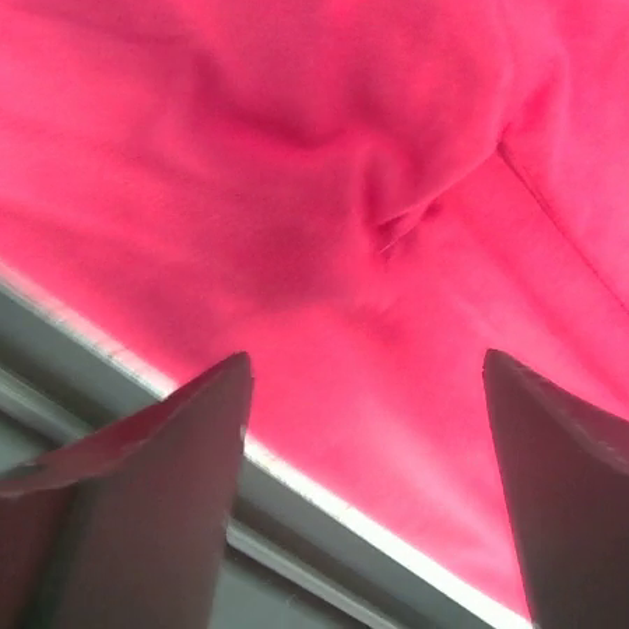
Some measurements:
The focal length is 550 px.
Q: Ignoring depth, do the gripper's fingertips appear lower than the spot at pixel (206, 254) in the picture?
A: Yes.
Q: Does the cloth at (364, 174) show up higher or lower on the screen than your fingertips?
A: The cloth at (364, 174) is higher in the photo.
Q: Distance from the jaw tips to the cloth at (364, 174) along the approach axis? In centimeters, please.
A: Looks like 5.0 cm.
